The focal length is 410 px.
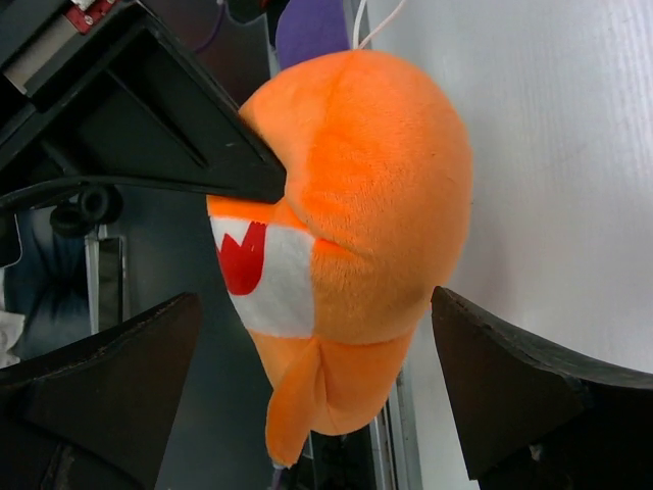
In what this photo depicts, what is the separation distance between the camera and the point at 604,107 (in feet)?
0.919

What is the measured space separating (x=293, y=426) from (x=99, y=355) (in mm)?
84

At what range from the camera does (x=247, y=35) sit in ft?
1.602

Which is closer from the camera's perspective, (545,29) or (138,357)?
(138,357)

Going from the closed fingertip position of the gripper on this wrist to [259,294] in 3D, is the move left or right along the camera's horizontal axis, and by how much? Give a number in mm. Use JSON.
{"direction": "left", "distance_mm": 21}

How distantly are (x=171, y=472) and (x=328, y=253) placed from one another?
0.632m

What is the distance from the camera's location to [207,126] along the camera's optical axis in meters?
0.159

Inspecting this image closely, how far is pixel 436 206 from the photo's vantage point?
5.46 inches

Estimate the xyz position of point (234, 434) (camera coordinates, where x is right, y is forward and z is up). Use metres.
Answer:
(-0.124, 0.525, -0.244)

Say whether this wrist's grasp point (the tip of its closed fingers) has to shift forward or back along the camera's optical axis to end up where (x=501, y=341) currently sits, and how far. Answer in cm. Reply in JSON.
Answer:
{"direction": "back", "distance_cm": 5.7}

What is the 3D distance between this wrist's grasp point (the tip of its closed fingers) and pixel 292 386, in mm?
33

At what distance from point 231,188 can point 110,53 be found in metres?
0.062

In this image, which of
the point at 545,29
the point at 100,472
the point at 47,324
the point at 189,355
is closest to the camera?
the point at 100,472

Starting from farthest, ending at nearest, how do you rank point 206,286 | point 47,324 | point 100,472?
point 47,324 > point 206,286 > point 100,472

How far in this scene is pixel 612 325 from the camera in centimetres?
28.0

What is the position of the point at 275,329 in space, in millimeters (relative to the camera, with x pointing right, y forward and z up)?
(-20, 156, -31)

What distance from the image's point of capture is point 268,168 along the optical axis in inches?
6.33

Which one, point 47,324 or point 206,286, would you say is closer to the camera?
point 206,286

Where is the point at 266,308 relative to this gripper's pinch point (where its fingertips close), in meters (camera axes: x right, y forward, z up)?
(-0.018, 0.005, -0.004)

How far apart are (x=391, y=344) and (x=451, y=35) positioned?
300mm

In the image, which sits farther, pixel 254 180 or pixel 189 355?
pixel 254 180

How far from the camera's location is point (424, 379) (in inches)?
14.38

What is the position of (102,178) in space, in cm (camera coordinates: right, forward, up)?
(-8.9, 15.7, 2.7)

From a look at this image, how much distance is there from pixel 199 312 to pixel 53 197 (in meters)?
0.093

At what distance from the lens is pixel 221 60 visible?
0.517m

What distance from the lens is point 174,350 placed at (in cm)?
12.5

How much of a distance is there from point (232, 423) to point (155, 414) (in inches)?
18.07
